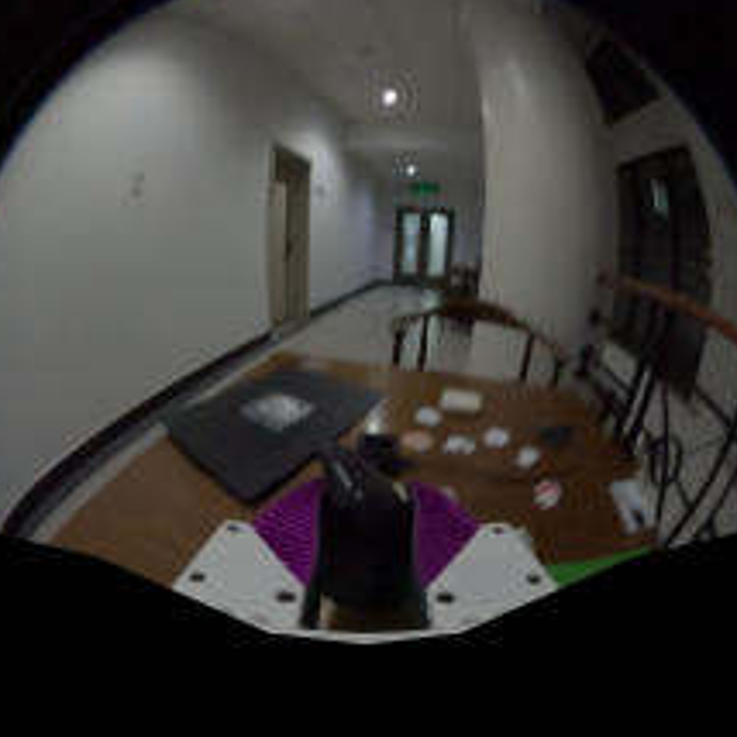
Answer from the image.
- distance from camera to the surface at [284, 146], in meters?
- Close to 2.249 meters.
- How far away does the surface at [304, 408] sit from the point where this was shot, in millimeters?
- 450 millimeters from the camera.
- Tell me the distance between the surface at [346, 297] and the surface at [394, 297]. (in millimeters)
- Roughly 1022 millimeters in a straight line.
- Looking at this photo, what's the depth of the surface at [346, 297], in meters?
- Maybe 5.139 meters.
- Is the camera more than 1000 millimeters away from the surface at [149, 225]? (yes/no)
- Yes
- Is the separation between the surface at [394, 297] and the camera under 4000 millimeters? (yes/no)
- No
